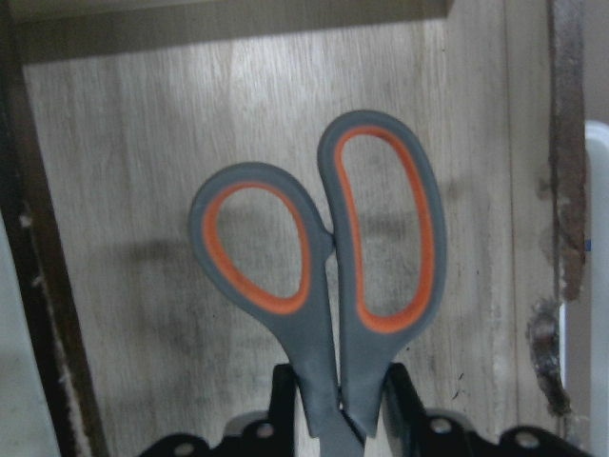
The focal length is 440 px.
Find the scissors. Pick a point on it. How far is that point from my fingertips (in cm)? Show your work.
Where the fingertips would meet: pixel (340, 391), depth ≈ 16.0 cm
Scissors: pixel (341, 413), depth ≈ 14.3 cm
Ahead = object depth − fingertip depth = 14.3 − 16.0 = -1.7 cm
Right of the fingertips ≈ -0.1 cm
Down from the fingertips ≈ 0.1 cm
Distance = √(ahead² + right² + down²) = √((-1.7)² + (-0.1)² + 0.1²) = 1.7 cm
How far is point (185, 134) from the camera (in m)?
0.203
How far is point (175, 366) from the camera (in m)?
0.221
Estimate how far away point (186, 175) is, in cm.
20.6
